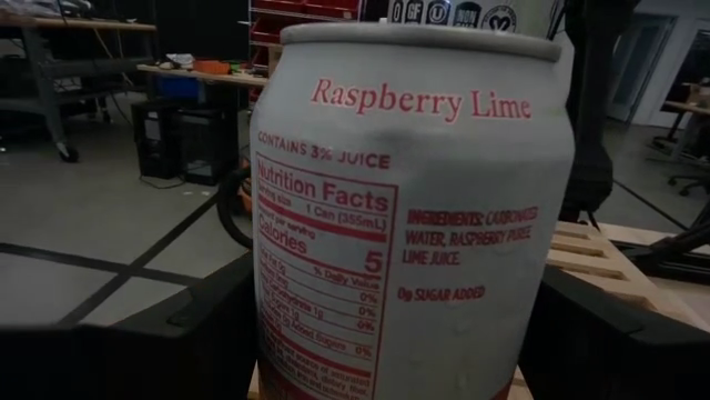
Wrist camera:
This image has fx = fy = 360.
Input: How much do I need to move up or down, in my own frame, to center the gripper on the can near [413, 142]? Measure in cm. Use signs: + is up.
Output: 4.5
